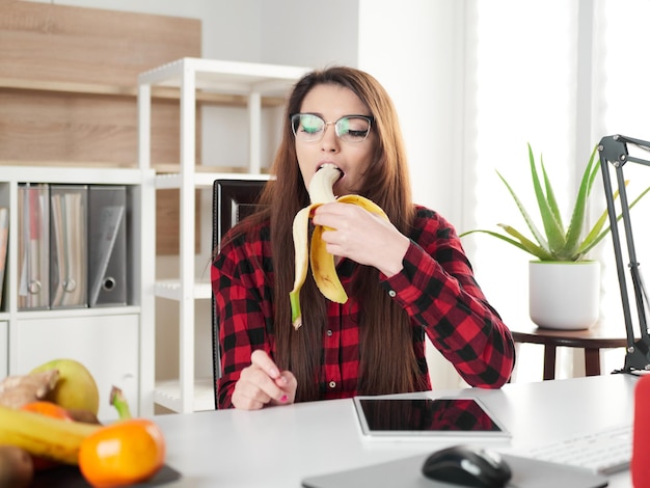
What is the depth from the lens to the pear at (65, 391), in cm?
98.6
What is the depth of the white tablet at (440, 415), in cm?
121.0
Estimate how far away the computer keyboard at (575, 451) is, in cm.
106.1
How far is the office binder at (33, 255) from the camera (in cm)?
283.4
